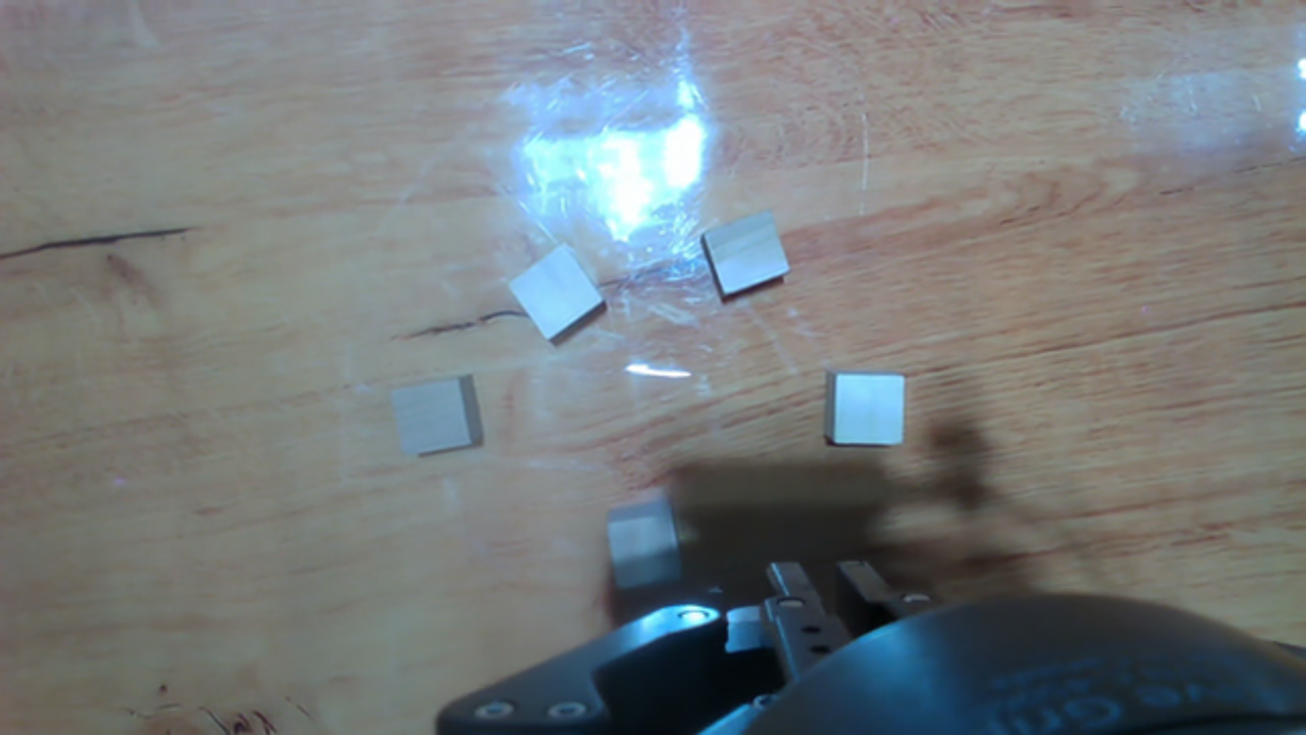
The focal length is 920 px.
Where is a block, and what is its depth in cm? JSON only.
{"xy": [437, 411], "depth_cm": 39.3}
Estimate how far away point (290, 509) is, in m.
0.43
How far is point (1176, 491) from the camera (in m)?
0.43
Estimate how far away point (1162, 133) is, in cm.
42.0
